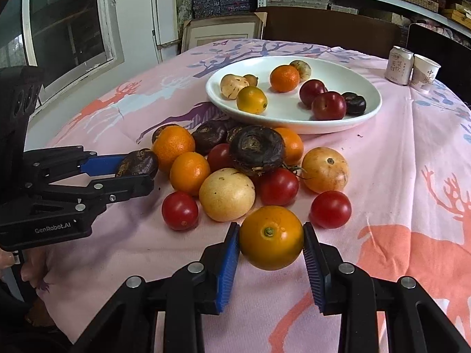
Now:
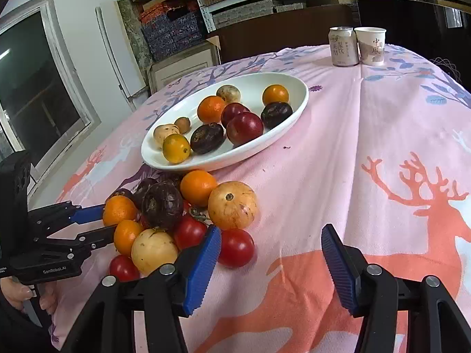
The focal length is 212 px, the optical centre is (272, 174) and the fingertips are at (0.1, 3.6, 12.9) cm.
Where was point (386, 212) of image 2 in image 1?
[436, 211]
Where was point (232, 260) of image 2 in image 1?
[329, 221]
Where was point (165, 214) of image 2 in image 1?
[273, 156]
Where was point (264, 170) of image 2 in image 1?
[342, 149]
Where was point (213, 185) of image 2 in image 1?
[301, 147]
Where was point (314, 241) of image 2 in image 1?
[395, 218]
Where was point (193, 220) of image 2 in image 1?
[289, 173]
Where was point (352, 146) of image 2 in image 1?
[412, 153]
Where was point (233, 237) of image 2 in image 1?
[336, 199]
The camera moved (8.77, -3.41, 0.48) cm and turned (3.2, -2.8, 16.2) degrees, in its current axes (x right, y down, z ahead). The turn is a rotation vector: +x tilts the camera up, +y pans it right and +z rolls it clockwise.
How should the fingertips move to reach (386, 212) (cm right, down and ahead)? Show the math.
In image 1: (436, 211)
Lens distortion: too large to triangulate
Depth by eye ≈ 14.7 cm
Right of the camera ≈ 9.0 cm
Down from the camera ≈ 2.9 cm
Offset = (right, down, depth) - fingertips = (9.0, 2.9, 14.7) - (0.1, 3.6, 12.9) = (8.9, -0.7, 1.8) cm
Between the fingers? no
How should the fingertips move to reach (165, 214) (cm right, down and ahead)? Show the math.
In image 1: (273, 156)
Lens distortion: too large to triangulate
Depth by eye ≈ 14.6 cm
Right of the camera ≈ -8.1 cm
Down from the camera ≈ 3.0 cm
Offset = (right, down, depth) - fingertips = (-8.1, 3.0, 14.6) - (0.1, 3.6, 12.9) = (-8.2, -0.6, 1.7) cm
Between the fingers? no
